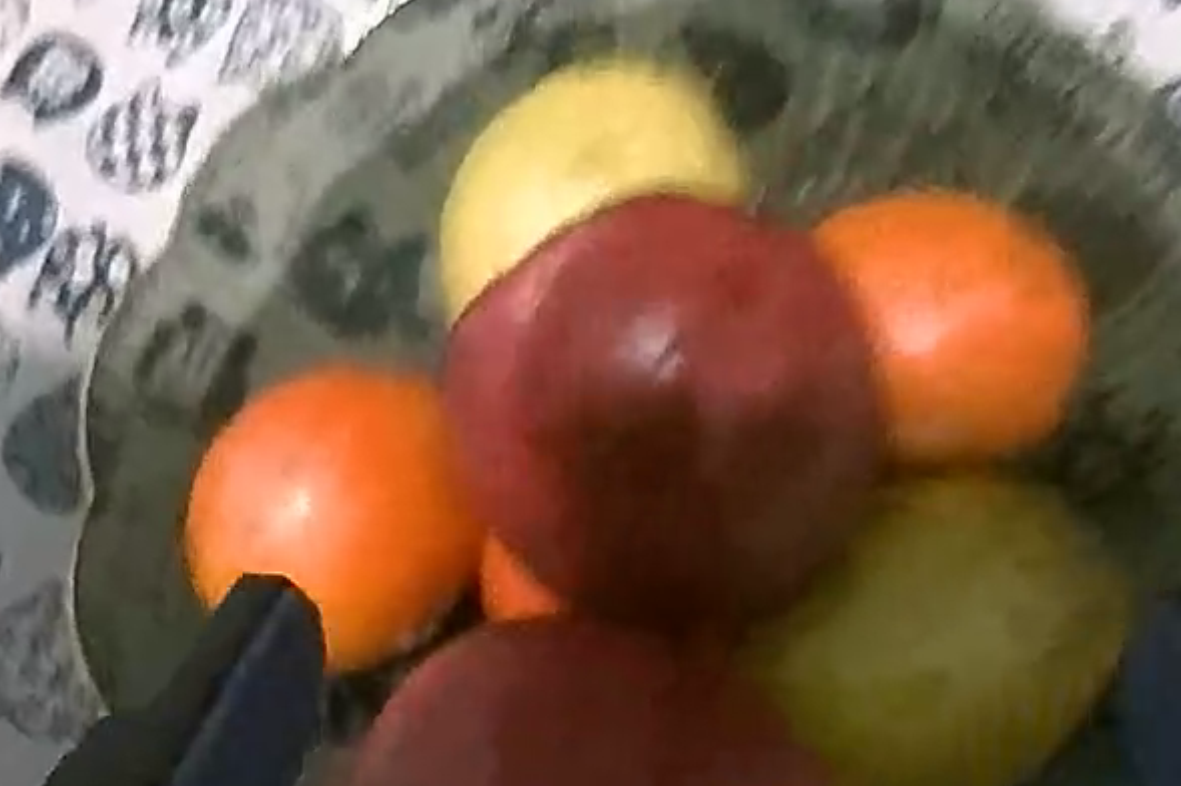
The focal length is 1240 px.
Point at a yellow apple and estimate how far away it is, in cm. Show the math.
Location: (584, 159)
Edges: (440, 223), (717, 106)
Apparent size = √((717 - 440)² + (223 - 106)²) = 301 px
True size ≈ 6.1 cm
Depth = focal length · true size / apparent size = 1240 · 6.1 / 301 = 25.1 cm
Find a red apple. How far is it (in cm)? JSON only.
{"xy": [664, 420], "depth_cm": 16.9}
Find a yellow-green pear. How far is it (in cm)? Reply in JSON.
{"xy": [945, 650], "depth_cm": 18.3}
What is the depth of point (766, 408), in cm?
17.0
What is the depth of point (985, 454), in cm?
22.1
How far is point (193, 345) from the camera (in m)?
0.279
